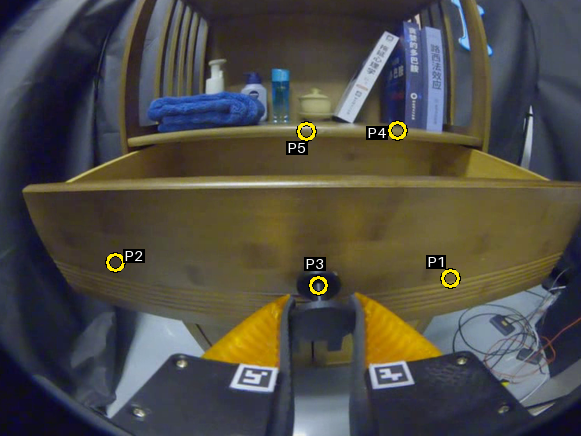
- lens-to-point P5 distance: 30.4 cm
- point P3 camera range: 15.0 cm
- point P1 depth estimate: 15.5 cm
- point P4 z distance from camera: 31.8 cm
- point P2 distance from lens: 17.4 cm
